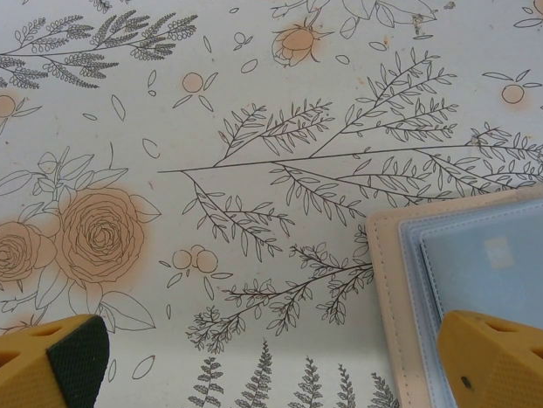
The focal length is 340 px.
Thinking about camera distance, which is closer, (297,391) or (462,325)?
(462,325)

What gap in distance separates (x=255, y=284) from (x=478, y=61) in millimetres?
130

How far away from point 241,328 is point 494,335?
0.090 m

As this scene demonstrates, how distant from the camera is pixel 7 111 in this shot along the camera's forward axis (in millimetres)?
155

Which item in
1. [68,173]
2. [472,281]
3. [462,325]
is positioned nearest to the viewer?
[462,325]

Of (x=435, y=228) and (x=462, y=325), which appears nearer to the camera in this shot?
(x=462, y=325)

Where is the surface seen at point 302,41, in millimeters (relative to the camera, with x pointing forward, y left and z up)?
(148, -13, 70)

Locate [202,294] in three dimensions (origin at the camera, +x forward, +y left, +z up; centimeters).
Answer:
(14.0, 2.8, -3.7)

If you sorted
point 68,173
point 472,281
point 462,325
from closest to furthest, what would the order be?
point 462,325 → point 472,281 → point 68,173

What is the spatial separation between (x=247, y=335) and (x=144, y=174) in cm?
8.0

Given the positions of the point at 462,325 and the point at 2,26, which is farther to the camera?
the point at 2,26

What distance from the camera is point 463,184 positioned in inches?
5.43

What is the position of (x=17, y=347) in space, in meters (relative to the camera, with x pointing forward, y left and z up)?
(0.071, 0.054, -0.030)

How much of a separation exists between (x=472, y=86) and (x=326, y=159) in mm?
67

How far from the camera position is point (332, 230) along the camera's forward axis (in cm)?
13.9

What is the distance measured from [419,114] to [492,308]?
79 millimetres

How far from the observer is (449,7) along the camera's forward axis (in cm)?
14.5

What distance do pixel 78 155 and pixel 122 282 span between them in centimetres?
6.0

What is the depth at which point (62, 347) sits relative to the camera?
7.5cm

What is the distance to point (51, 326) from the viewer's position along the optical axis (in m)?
0.083

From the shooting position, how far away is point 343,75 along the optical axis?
145mm

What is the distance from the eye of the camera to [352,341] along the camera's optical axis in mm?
135

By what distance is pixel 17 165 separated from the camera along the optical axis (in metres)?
0.152
